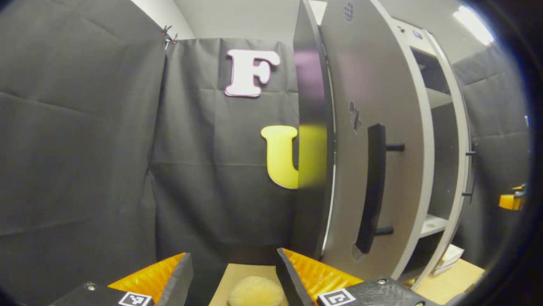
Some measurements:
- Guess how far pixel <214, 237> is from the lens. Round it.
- Depth: 82 centimeters.
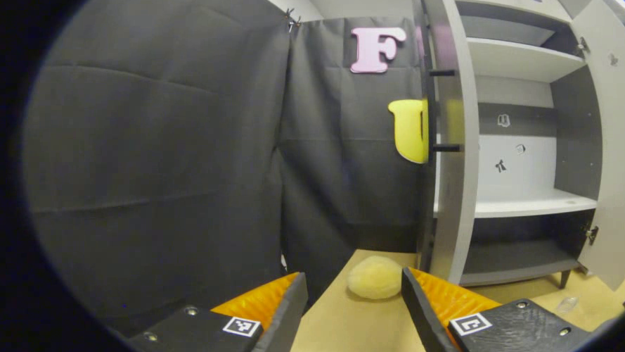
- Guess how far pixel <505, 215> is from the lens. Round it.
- Depth: 36 centimeters.
